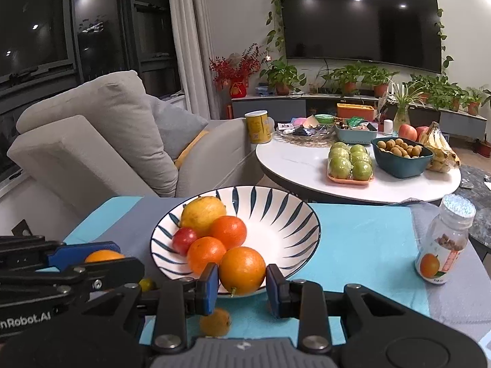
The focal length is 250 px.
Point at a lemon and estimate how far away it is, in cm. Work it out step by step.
Pixel: (204, 210)
Opposite edges: (190, 227), (216, 197)
Apparent span = sqrt((216 - 190)**2 + (227 - 197)**2) = 40 px
Actual span ~ 4.8 cm
Depth = focal length * actual span / apparent span = 250 * 4.8 / 40 = 30.0 cm
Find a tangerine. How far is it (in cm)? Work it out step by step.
Pixel: (207, 250)
Opposite edges: (188, 263), (222, 244)
Apparent span = sqrt((222 - 188)**2 + (263 - 244)**2) = 39 px
Actual span ~ 3.9 cm
Depth = focal length * actual span / apparent span = 250 * 3.9 / 39 = 25.0 cm
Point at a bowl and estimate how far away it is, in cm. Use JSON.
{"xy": [401, 167], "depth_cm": 59.3}
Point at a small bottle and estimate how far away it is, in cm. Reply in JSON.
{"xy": [446, 238], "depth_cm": 17.5}
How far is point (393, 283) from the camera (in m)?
0.213
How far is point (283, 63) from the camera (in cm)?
201.3
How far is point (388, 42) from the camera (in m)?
1.710
